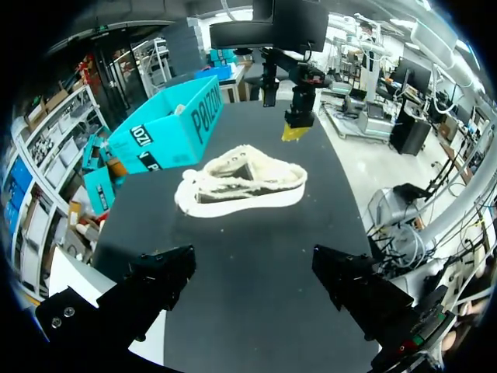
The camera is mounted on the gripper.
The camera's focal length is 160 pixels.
1. If this photo were flipped horizontally, which side of the shoebox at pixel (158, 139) would the shoe appear on, left or right?
[A] right
[B] left
[B]
2. Which is horizontally closer to the image's left edge, the shoebox or the shoe?
[A] the shoebox
[B] the shoe
[A]
